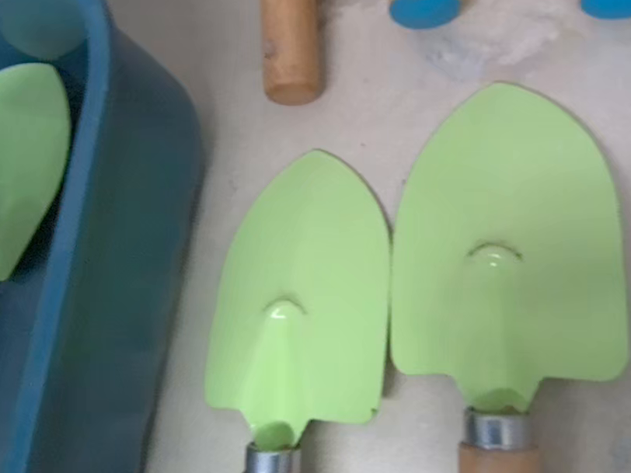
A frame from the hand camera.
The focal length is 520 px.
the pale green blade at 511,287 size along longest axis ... 10.2 centimeters
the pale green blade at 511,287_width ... 7.2 centimeters
